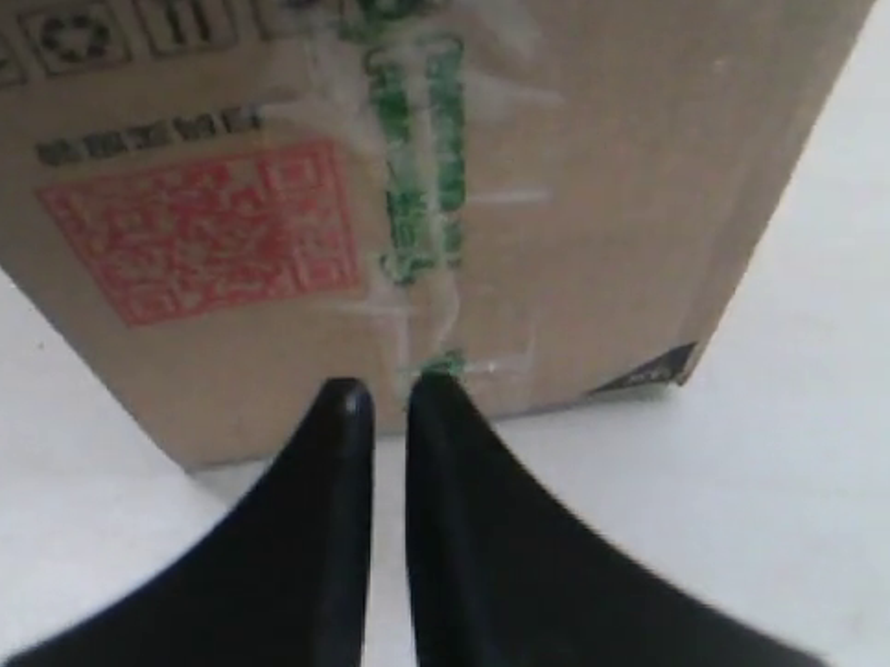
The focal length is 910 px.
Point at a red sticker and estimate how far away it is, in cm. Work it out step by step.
Position in the image: (205, 229)
Edge pixels: (78, 258), (348, 209)
Apparent span = √((348 − 78)² + (258 − 209)²) = 274 px
Physical span ≈ 4.3 cm
Distance from the camera = focal length × physical span ÷ apparent span = 910 × 4.3 ÷ 274 = 14.3 cm
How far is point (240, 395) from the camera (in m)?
0.20
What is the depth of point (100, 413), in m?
0.24
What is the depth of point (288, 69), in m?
0.12
